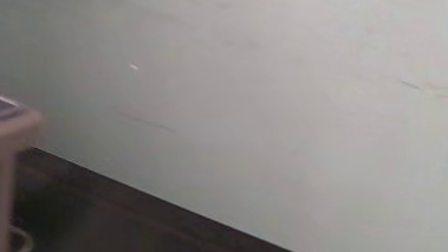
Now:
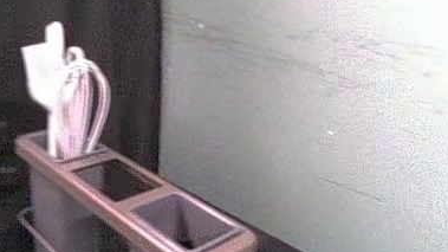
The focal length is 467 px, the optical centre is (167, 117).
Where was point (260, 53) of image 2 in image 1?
out of view
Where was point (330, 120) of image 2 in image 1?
[133, 53]
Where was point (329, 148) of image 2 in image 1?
[131, 83]
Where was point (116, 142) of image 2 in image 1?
out of view
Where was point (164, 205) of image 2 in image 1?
out of view
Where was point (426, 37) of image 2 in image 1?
out of view
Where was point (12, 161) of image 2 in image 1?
out of view
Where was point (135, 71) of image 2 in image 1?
out of view
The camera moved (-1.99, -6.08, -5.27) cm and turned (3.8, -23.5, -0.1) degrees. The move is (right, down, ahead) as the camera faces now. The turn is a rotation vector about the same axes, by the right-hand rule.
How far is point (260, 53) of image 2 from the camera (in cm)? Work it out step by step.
In image 1: out of view, so can't triangulate
Depth ≈ 88.8 cm
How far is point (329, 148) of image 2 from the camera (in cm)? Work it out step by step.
In image 1: (131, 83)
Lens distortion: small
Corrected for the turn = (131, 83) rotated by (-3.8, 23.5, 0.1) degrees = (329, 114)
Parallax in y = 114 − 148 = -34 px
Pixels from centre = 114 − 117 = -3 px
Depth = (focal length × move down − pixels from centre × move ahead) ÷ parallax = (467 × (-6.08) − (-3) × (-5.27)) ÷ (-34) = (-2839.36 − 15.81) ÷ (-34) = -2855.17 ÷ (-34) = 84.0 cm
